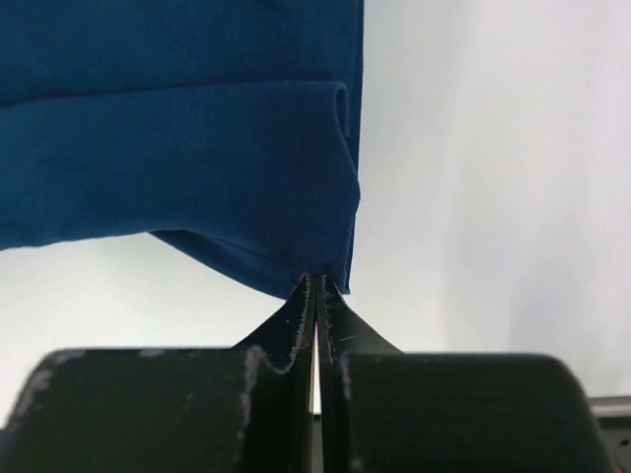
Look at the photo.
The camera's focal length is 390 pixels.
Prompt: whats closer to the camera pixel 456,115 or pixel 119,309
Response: Pixel 456,115.

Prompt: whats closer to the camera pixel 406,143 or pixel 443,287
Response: Pixel 406,143.

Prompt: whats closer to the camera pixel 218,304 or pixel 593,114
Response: Pixel 593,114.

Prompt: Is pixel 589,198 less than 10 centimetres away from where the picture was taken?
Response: Nope.

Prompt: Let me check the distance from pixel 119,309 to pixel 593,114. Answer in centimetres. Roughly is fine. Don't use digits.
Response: Thirty-two centimetres.

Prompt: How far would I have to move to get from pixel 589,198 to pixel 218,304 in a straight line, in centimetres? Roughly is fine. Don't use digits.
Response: Twenty-four centimetres.

